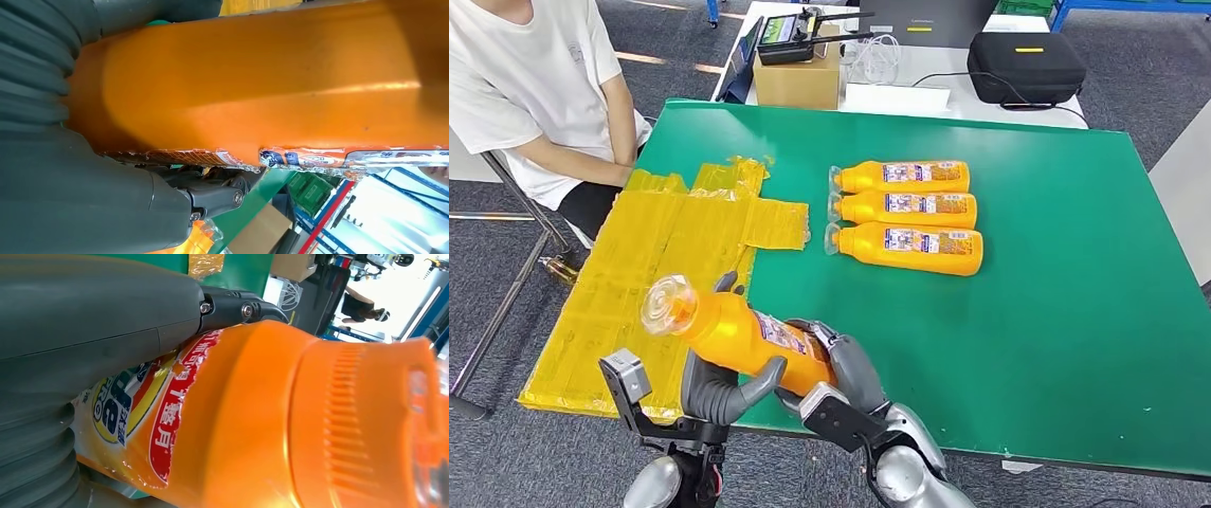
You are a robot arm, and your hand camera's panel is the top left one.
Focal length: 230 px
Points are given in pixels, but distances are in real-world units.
Give me the direct distance from point (282, 177) to point (259, 196). 110 mm.
How far from the camera would you say point (259, 196) is? 638 mm.
How much distance separates the camera from point (282, 177)? 699 mm.
